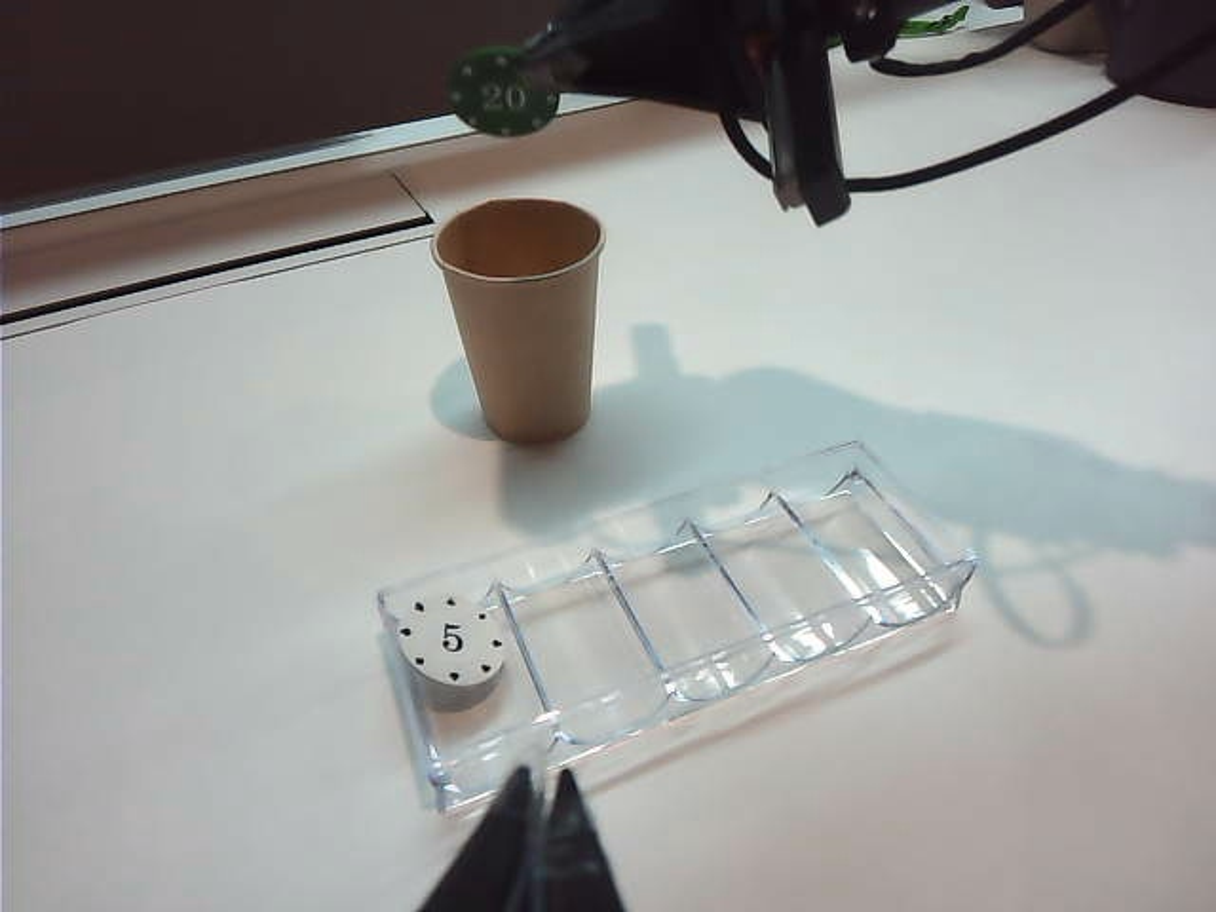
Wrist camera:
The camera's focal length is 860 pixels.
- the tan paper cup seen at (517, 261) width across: 2.3 inches
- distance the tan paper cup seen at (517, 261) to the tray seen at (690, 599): 7.2 inches
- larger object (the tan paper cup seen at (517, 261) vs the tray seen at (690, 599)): The tray
